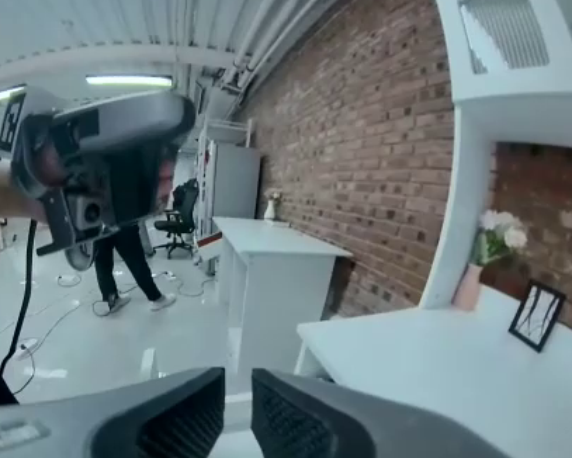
Report the depth difference of the spot at pixel x=49, y=315 with respect to the spot at pixel x=149, y=114. [cm] Roughly is fine.

83

The spot at pixel x=413, y=187 is how far from the camera, in cm? Roughly is fine.

91

I'd like the distance from the camera to the spot at pixel x=179, y=351. [cm] Roughly is fine.

110

For the spot at pixel x=54, y=233 and the spot at pixel x=336, y=235, whose distance to the camera is larger?

spot at pixel x=336, y=235

Let me know whether the spot at pixel x=255, y=302 is farther from the camera than 40 centimeters. Return a boolean.

True

